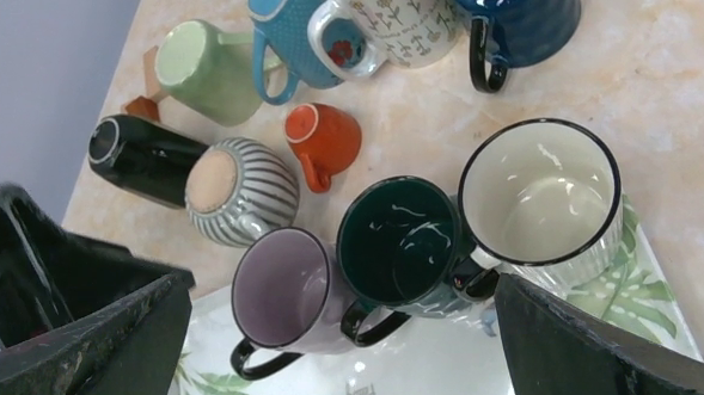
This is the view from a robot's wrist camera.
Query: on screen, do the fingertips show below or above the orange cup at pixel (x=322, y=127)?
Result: below
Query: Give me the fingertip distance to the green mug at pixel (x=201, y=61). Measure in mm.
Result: 411 mm
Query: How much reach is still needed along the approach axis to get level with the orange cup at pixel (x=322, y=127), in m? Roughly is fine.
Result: 0.27 m
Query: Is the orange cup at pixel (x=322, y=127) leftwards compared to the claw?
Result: yes
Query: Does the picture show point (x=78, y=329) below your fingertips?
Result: yes
